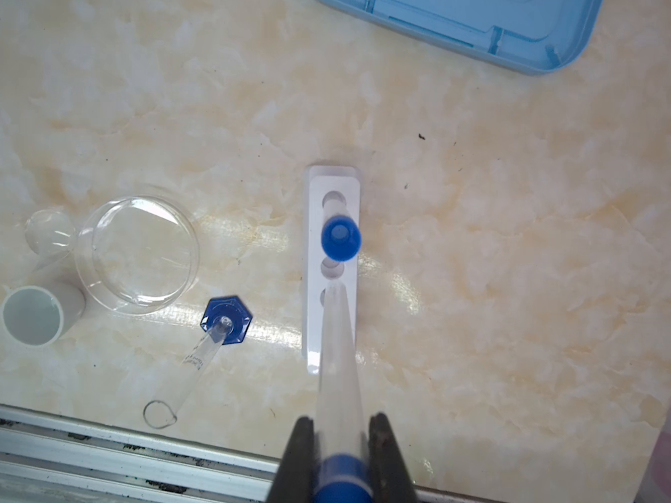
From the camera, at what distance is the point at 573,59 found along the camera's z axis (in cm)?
26.4

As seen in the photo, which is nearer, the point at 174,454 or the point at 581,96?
the point at 581,96

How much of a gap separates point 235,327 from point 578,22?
1.213 feet

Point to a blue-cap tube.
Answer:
(334, 354)

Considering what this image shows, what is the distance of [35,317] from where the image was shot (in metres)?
0.26

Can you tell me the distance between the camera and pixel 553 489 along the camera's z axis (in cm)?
34.4

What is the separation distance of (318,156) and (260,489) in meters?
0.29

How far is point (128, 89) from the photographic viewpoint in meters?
0.27

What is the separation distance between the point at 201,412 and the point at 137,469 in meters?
0.08

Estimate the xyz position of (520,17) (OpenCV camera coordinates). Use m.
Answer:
(0.149, -0.176, 0.267)

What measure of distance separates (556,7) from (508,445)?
36.8 cm

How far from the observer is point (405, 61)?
274 millimetres

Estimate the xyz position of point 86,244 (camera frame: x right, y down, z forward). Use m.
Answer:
(-0.207, -0.005, 0.283)

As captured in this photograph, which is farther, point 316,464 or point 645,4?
point 645,4

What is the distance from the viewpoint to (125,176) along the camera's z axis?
0.907ft

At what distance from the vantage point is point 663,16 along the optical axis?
0.914 feet

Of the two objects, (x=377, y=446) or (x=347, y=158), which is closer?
(x=377, y=446)

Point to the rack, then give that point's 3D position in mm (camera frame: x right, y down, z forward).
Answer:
(313, 264), at (-15, 9, 245)

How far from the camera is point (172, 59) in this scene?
0.27 m
